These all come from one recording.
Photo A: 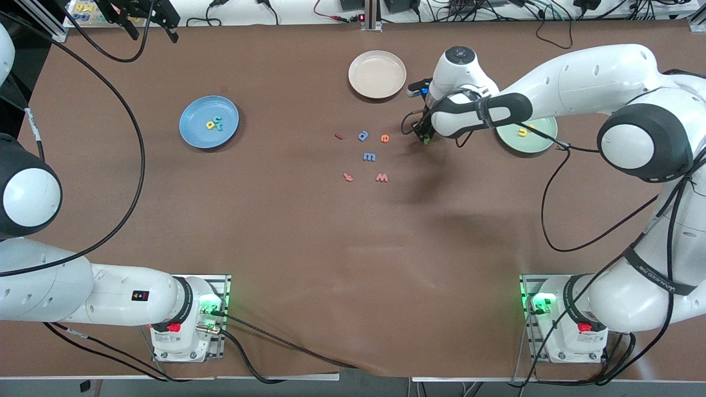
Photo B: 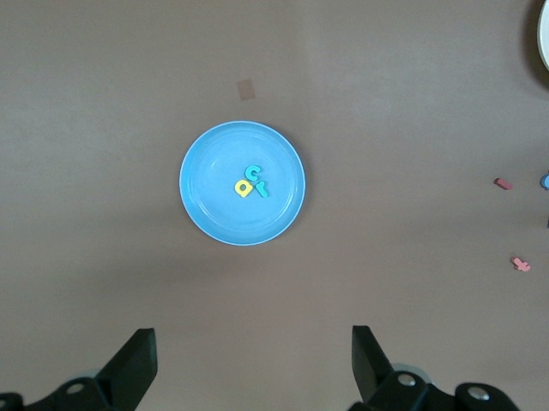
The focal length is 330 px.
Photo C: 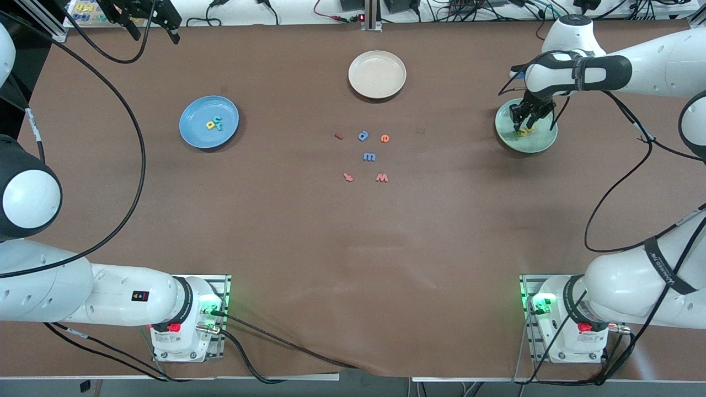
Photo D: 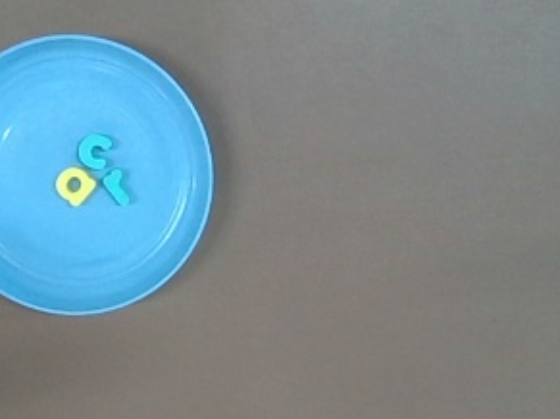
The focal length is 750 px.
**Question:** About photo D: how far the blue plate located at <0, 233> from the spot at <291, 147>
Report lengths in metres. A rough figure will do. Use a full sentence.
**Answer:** Going straight from the blue plate located at <0, 233> to the spot at <291, 147> covers 0.22 m.

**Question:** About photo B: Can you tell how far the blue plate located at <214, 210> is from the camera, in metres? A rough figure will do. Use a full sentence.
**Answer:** The depth of the blue plate located at <214, 210> is 0.55 m.

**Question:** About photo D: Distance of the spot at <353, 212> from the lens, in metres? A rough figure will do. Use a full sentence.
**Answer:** Seen from the camera, the spot at <353, 212> lies at a depth of 0.57 m.

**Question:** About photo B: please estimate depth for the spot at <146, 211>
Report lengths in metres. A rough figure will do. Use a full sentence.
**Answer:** The distance between the camera and the spot at <146, 211> comes out to 0.56 m.

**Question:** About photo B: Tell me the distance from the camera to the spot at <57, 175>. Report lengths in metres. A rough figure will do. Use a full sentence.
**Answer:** The camera is separated from the spot at <57, 175> by 0.54 m.

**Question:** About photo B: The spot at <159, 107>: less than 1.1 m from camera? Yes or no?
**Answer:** Yes.

